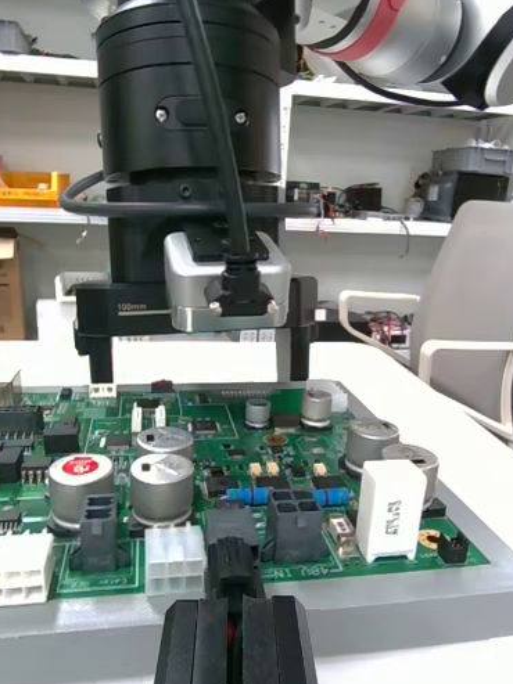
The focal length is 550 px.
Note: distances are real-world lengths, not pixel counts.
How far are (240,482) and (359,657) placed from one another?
69mm

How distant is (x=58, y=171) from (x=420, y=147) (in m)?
1.889

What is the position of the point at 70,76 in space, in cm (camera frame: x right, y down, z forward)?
(-74.2, -105.6, 219.2)

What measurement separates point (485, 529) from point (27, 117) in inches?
111.20

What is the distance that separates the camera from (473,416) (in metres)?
1.194

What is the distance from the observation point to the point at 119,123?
0.262 meters

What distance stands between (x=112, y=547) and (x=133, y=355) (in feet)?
2.204

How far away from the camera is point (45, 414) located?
235 millimetres

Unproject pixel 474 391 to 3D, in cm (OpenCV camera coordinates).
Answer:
(51.0, 11.6, 127.0)

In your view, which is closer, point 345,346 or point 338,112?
point 345,346

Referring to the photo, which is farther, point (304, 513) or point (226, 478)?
point (226, 478)

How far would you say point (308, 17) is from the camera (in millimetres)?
313

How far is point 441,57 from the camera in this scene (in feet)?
1.200

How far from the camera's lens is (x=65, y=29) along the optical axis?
8.185ft

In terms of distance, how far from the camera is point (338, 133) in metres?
2.900

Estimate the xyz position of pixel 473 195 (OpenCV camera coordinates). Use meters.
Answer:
(1.075, -0.724, 2.739)

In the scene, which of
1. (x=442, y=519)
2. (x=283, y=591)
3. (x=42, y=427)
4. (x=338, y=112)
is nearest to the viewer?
(x=283, y=591)

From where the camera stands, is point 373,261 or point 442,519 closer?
point 442,519

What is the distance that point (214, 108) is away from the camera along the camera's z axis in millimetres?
190

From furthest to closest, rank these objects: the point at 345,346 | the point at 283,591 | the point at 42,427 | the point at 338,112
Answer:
the point at 338,112
the point at 345,346
the point at 42,427
the point at 283,591

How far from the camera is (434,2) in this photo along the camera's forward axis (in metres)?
0.337

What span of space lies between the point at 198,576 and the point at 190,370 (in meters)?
0.616

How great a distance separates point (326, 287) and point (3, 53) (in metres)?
1.764
